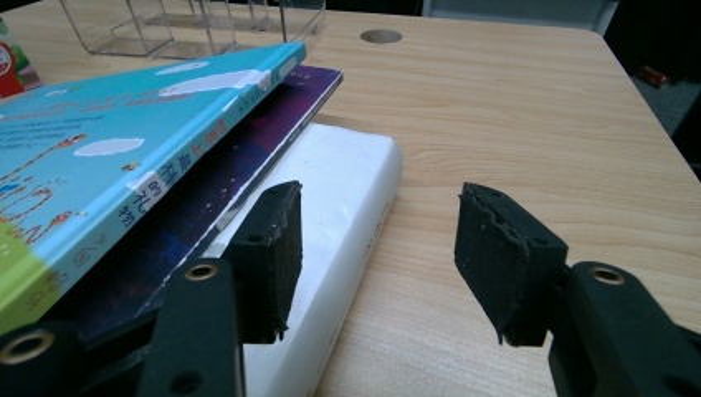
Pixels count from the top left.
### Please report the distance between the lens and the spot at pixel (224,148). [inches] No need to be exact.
7 inches.

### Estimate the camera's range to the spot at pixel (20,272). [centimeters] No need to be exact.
9 centimeters.

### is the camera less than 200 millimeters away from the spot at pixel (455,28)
No.

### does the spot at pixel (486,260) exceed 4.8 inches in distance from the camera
No.

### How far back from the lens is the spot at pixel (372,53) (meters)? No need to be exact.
0.39 meters.

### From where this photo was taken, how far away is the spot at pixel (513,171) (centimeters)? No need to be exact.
24 centimeters.

